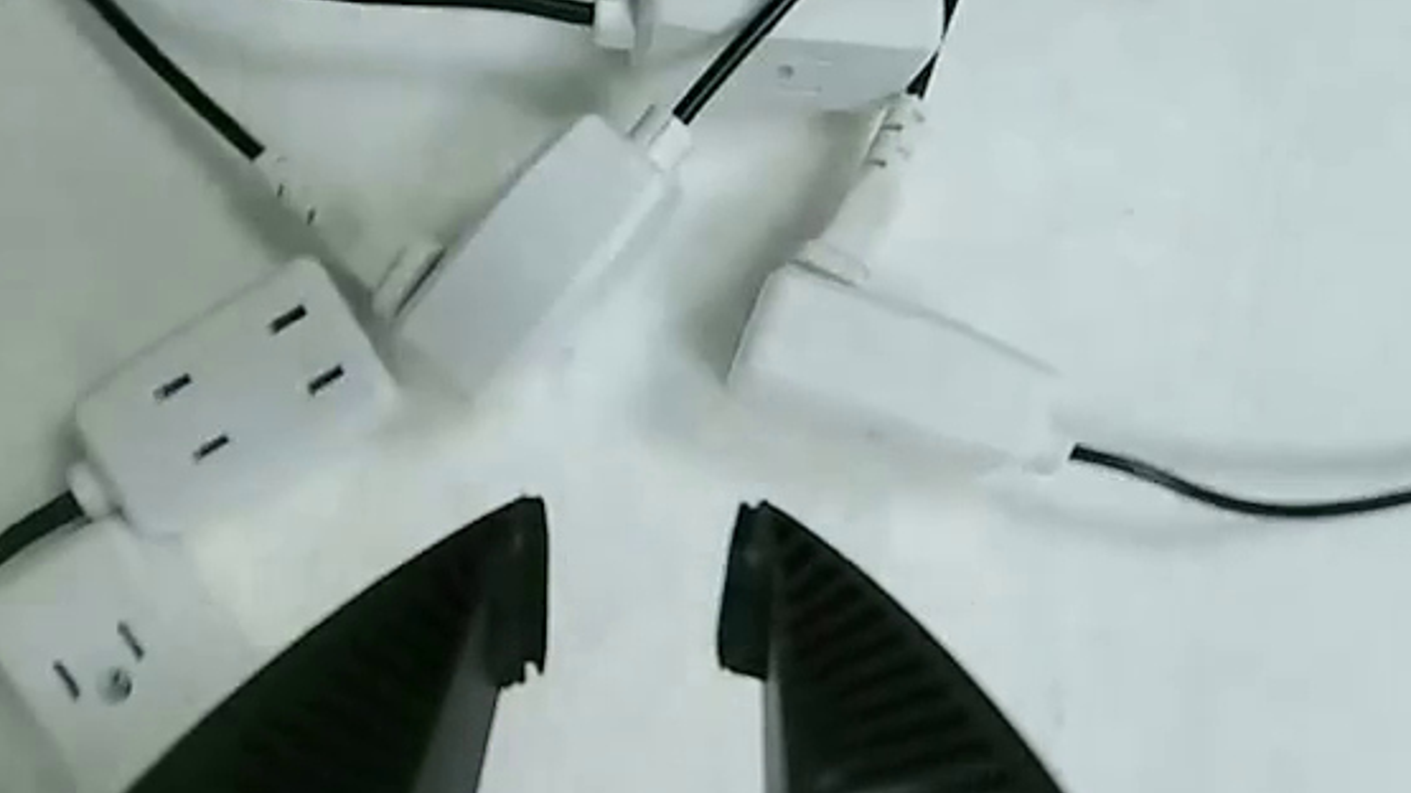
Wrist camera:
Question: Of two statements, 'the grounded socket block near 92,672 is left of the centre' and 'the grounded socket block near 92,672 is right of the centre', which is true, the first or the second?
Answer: the first

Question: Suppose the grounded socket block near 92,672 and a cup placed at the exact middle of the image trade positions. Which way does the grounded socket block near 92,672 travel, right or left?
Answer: right

